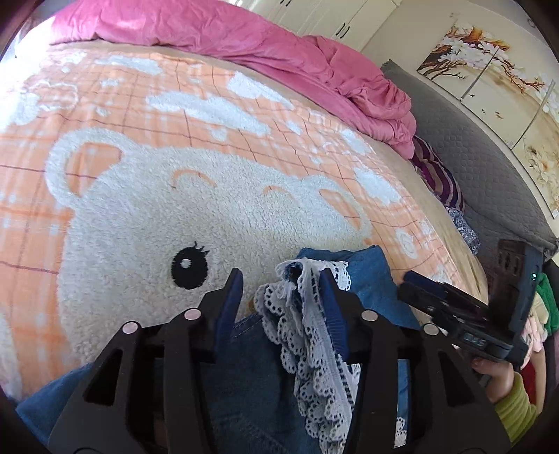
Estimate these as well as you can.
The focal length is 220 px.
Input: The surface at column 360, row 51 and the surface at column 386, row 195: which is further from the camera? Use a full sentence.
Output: Between the surface at column 386, row 195 and the surface at column 360, row 51, the one that lies farther from the camera is the surface at column 360, row 51.
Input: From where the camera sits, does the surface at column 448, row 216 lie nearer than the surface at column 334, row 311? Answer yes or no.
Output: No.
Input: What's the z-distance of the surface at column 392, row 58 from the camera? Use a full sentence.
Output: The surface at column 392, row 58 has a depth from the camera of 161.7 centimetres.
